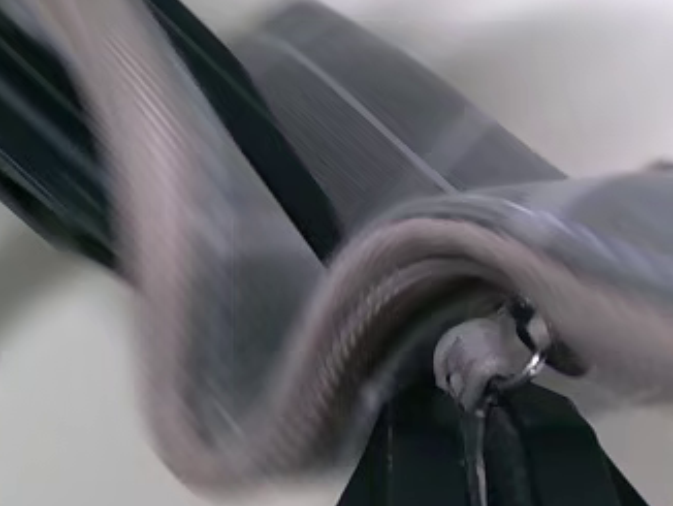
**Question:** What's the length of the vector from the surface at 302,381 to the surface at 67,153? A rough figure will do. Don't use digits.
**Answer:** four centimetres

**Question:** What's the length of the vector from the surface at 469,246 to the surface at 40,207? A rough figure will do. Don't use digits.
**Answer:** six centimetres

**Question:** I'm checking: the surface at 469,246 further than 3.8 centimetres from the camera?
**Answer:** yes

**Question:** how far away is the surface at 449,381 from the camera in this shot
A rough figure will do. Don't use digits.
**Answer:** seven centimetres

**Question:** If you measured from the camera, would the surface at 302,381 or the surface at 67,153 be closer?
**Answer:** the surface at 302,381

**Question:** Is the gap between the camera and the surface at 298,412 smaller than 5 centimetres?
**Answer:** no

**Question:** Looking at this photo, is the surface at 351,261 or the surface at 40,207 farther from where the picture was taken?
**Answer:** the surface at 40,207

